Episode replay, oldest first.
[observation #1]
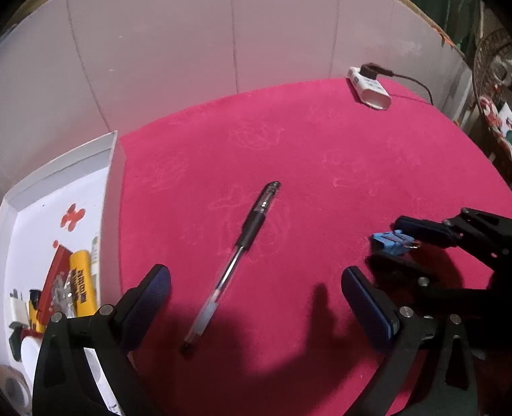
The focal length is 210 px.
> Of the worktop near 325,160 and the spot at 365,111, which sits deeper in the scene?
Probably the spot at 365,111.
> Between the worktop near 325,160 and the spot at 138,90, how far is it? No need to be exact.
approx 24 cm
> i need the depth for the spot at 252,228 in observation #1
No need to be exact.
About 14 cm.
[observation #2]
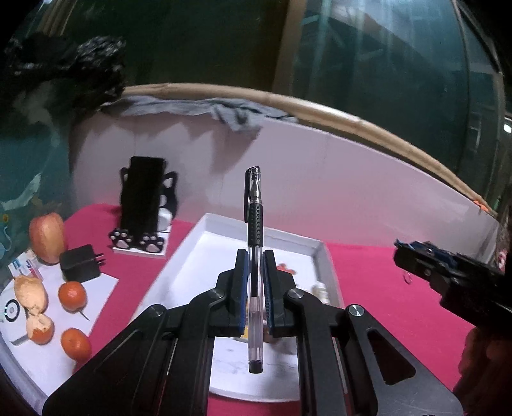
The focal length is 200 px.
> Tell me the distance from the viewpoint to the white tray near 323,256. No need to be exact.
The depth is 36 cm.
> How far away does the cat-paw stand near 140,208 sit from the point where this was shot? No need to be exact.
30 cm, roughly.
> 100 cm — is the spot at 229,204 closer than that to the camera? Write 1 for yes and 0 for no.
1
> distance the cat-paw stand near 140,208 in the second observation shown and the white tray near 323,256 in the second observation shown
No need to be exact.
About 35 cm, straight-line.
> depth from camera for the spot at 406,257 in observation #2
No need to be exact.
Its depth is about 12 cm.
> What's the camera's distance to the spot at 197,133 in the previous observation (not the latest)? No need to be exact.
Its depth is about 22 cm.
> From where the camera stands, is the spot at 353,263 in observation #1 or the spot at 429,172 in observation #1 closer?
It's the spot at 353,263 in observation #1.
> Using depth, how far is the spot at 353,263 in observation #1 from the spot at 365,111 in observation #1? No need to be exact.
About 24 cm.
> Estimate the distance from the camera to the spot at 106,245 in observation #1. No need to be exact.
I'd say 11 cm.
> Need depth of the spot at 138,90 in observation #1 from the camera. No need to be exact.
Roughly 20 cm from the viewpoint.
